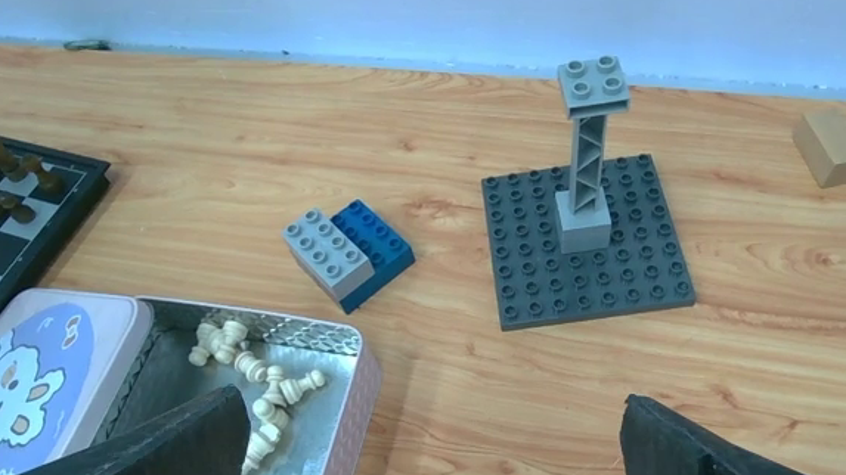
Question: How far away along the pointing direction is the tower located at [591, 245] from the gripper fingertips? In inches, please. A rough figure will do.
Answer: Approx. 9 in

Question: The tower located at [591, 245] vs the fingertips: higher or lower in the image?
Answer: Higher

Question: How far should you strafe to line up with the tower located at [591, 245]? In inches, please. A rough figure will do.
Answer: 4 in to the right

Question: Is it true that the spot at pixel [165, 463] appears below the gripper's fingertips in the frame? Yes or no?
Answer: Yes

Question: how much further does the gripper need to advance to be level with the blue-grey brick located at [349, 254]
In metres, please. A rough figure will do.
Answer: Approx. 0.22 m

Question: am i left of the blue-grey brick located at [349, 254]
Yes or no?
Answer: No

